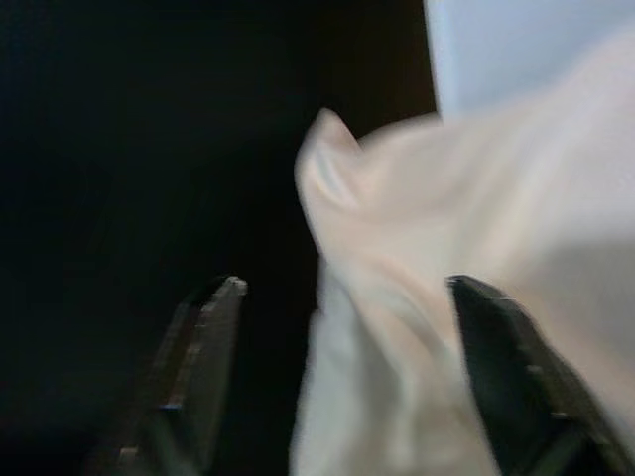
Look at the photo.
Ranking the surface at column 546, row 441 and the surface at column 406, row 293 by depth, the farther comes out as the surface at column 406, row 293.
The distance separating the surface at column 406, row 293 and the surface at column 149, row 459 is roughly 11 cm.
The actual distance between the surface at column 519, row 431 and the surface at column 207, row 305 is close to 7 cm.
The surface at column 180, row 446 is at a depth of 7 cm.
